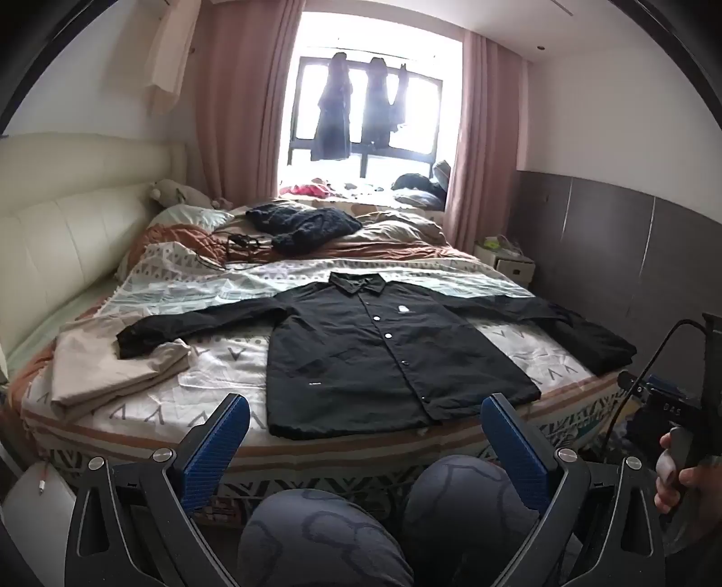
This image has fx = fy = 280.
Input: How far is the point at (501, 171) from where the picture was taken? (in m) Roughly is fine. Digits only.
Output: 1.83
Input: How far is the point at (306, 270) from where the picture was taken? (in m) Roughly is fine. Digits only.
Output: 1.01
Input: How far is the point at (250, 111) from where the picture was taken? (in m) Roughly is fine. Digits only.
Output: 1.35
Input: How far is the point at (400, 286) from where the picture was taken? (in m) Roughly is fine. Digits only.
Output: 0.93
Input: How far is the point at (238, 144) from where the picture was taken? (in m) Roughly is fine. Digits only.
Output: 1.45
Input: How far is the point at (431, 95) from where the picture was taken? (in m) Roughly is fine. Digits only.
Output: 2.31
